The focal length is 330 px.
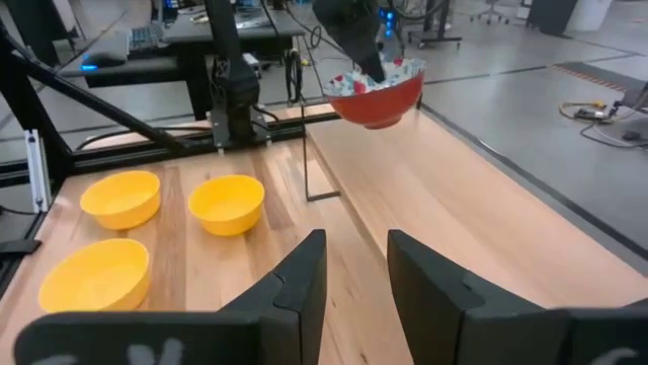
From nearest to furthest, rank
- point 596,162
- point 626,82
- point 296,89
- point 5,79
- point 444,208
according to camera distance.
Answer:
point 444,208 < point 5,79 < point 296,89 < point 596,162 < point 626,82

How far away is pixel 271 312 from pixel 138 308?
0.445 m

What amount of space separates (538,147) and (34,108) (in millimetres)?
2846

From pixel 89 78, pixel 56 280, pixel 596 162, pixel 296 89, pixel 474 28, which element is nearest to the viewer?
pixel 56 280

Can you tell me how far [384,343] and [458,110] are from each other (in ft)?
9.867

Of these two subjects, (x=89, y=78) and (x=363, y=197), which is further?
(x=89, y=78)

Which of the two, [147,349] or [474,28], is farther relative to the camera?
[474,28]

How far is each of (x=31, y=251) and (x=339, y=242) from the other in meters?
0.467

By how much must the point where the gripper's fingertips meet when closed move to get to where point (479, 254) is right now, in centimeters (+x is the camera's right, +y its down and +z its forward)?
(12.6, 4.4, 18.0)

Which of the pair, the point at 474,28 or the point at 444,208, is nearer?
the point at 444,208

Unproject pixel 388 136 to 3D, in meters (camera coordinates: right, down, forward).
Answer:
(0.090, -0.069, 0.473)

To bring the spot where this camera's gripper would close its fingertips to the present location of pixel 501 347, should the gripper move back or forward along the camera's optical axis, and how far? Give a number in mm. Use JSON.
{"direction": "back", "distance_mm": 61}

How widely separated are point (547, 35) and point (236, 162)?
6.136m

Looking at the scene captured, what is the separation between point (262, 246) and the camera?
1.645 ft

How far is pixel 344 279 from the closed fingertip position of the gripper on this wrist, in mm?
361

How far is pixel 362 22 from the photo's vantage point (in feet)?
1.237

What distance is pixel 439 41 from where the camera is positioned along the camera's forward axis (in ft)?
14.952

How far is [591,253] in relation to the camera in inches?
11.33

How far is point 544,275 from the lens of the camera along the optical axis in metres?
0.270

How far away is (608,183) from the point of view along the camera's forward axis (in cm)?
209.7

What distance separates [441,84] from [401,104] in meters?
3.555

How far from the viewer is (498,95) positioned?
329.6 cm

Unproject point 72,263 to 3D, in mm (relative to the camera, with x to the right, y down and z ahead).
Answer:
(-327, 102, 421)

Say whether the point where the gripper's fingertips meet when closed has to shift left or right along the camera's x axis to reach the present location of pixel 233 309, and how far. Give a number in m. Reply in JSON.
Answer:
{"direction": "left", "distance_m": 0.027}

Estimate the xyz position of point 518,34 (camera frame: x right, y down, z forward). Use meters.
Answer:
(3.019, -2.328, 5.075)

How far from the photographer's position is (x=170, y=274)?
45.9 cm

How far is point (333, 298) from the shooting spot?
16.86 inches
